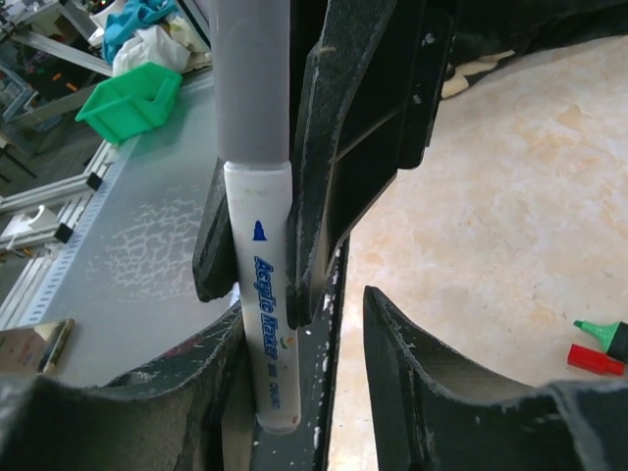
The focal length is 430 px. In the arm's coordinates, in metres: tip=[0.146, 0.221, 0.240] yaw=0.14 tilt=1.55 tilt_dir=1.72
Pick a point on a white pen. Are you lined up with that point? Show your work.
White pen: pixel (249, 22)
Spot straight below the gripper: (436, 448)
Error right in the picture: about 0.030 m, after correcting for the viewing angle (in raw pixels, the point is left of the landing spot)
Error up in the picture: about -0.011 m, after correcting for the viewing angle (in raw pixels, the point is above the landing spot)
Picture right, in the arm's axes = (cos(yaw), sin(yaw)) = (cos(0.14), sin(0.14)) = (0.990, 0.140)
Picture up, in the arm's axes = (-sin(yaw), cos(yaw)) = (-0.140, 0.990)
Move = error right * picture right + error up * picture up = 0.030 * (0.990, 0.140) + (-0.011) * (-0.140, 0.990) = (0.031, -0.007) m
New position = tip + move = (0.146, 0.221) + (0.031, -0.007) = (0.177, 0.214) m
Length of the move = sqrt(0.031^2 + (-0.007)^2) = 0.032 m
Lined up (within 0.02 m)? 0.032 >= 0.02, so no
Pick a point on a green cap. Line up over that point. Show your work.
Green cap: pixel (602, 333)
Spot straight below the gripper: (436, 448)
Error right in the picture: about 0.134 m
Error up in the picture: about 0.060 m
Picture right, in the arm's axes = (cos(yaw), sin(yaw)) = (cos(0.14), sin(0.14)) = (0.990, 0.140)
Picture up, in the arm's axes = (-sin(yaw), cos(yaw)) = (-0.140, 0.990)
Move = error right * picture right + error up * picture up = 0.134 * (0.990, 0.140) + 0.060 * (-0.140, 0.990) = (0.124, 0.078) m
New position = tip + move = (0.146, 0.221) + (0.124, 0.078) = (0.270, 0.299) m
Length of the move = sqrt(0.124^2 + 0.078^2) = 0.146 m
Lined up before the move (within 0.02 m)? 0.146 >= 0.02, so no
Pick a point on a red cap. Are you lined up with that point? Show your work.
Red cap: pixel (591, 360)
Spot straight below the gripper: (436, 448)
Error right in the picture: about 0.121 m
Error up in the picture: about 0.043 m
Picture right, in the arm's axes = (cos(yaw), sin(yaw)) = (cos(0.14), sin(0.14)) = (0.990, 0.140)
Picture up, in the arm's axes = (-sin(yaw), cos(yaw)) = (-0.140, 0.990)
Move = error right * picture right + error up * picture up = 0.121 * (0.990, 0.140) + 0.043 * (-0.140, 0.990) = (0.114, 0.060) m
New position = tip + move = (0.146, 0.221) + (0.114, 0.060) = (0.260, 0.281) m
Length of the move = sqrt(0.114^2 + 0.060^2) = 0.129 m
Lined up (within 0.02 m)? 0.129 >= 0.02, so no
